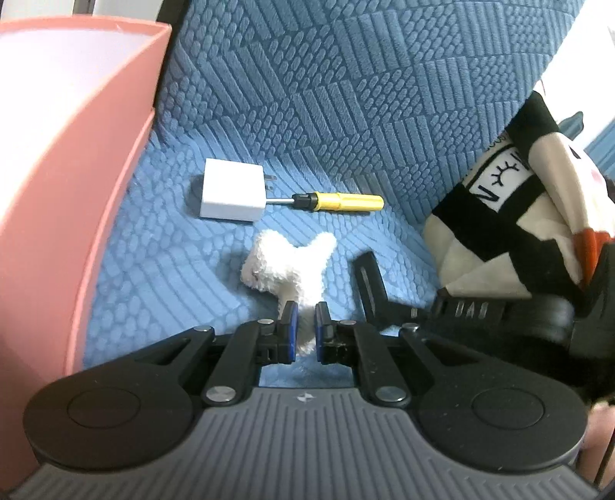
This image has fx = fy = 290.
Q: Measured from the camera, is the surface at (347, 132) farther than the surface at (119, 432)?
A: Yes.
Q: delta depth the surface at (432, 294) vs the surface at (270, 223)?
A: 4.5 cm.
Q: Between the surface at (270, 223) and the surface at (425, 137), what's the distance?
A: 19.4 cm.
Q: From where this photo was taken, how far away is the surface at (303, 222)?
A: 28.3 cm.
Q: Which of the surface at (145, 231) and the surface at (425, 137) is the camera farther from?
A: The surface at (425, 137).
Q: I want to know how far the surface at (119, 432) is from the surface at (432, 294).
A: 32.5 cm.
